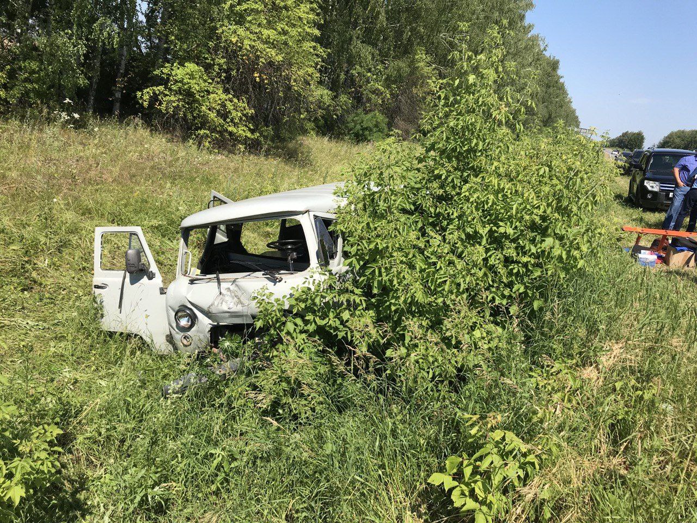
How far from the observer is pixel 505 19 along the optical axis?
5660 mm

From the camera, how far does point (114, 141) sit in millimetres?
11758

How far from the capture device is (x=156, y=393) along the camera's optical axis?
481cm

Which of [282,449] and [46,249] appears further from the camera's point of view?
[46,249]

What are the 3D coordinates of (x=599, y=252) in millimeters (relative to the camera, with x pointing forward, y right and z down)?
(4500, 2344, -84)

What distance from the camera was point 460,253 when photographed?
4426 mm

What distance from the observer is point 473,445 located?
3.14 metres

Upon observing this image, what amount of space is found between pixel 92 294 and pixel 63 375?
1411mm

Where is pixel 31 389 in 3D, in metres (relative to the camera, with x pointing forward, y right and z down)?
(4.55, -2.99, 1.21)

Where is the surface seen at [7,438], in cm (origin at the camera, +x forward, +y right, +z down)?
(311, -220, 114)

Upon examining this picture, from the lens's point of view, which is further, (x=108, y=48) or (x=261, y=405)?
(x=108, y=48)

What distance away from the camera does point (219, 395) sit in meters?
4.52

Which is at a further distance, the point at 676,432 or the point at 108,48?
the point at 108,48

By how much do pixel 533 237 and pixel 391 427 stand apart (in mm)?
2212

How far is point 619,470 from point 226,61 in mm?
14854

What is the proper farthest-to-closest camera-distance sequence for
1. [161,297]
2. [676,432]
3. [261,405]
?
[161,297] > [261,405] > [676,432]

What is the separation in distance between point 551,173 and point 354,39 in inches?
851

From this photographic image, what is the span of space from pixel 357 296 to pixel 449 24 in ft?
89.1

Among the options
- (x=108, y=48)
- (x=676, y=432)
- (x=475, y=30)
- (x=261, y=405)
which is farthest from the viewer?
(x=475, y=30)

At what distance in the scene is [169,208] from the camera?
9492 mm

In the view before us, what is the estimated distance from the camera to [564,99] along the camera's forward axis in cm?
7100

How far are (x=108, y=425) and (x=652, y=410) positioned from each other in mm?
4313

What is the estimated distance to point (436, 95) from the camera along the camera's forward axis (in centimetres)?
537
